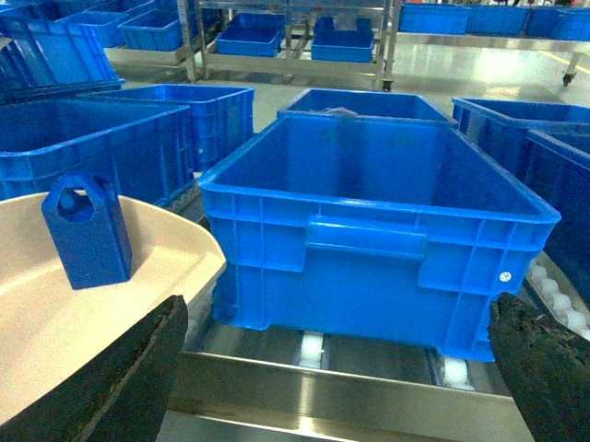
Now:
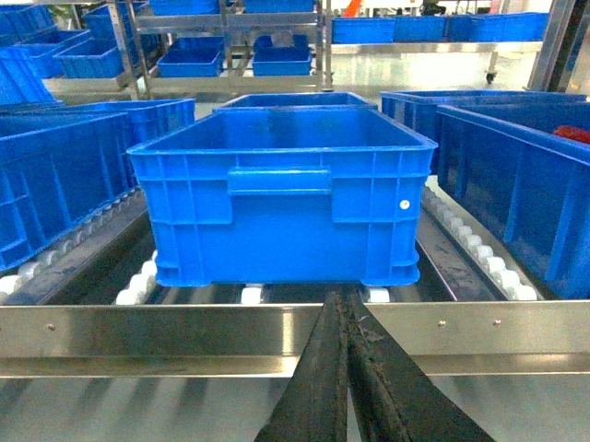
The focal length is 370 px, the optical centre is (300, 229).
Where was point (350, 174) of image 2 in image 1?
[449, 239]
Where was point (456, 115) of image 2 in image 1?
[555, 149]
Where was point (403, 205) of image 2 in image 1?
[503, 277]
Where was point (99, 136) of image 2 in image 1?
[160, 133]
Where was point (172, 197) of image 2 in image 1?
[241, 237]
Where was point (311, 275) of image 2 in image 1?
[380, 334]
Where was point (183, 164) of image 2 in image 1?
[258, 205]
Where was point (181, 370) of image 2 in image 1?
[230, 419]
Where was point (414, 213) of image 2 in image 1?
[514, 286]
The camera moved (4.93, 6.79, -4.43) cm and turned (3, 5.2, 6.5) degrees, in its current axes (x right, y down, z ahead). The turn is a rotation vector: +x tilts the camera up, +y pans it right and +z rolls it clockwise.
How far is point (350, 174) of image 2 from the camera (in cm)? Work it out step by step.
In image 1: (449, 239)
Lens distortion: small
Corrected for the turn = (449, 239) rotated by (-3, -5.2, -6.5) degrees = (413, 243)
Disparity in y = 243 − 174 = 69 px
Pixels from centre = 243 − 229 = 14 px
Depth = (focal length × move down − pixels from centre × move ahead) / disparity = (370 × 6.79 − 14 × (-4.43)) / 69 = (2512.3 − (-62.02)) / 69 = 2574.32 / 69 = 37.3 cm
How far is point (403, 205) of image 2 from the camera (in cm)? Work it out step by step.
In image 1: (503, 277)
Lens distortion: small
Corrected for the turn = (503, 277) rotated by (-3, -5.2, -6.5) degrees = (467, 274)
Disparity in y = 274 − 205 = 69 px
Pixels from centre = 274 − 229 = 45 px
Depth = (focal length × move down − pixels from centre × move ahead) / disparity = (370 × 6.79 − 45 × (-4.43)) / 69 = (2512.3 − (-199.35)) / 69 = 2711.65 / 69 = 39.3 cm
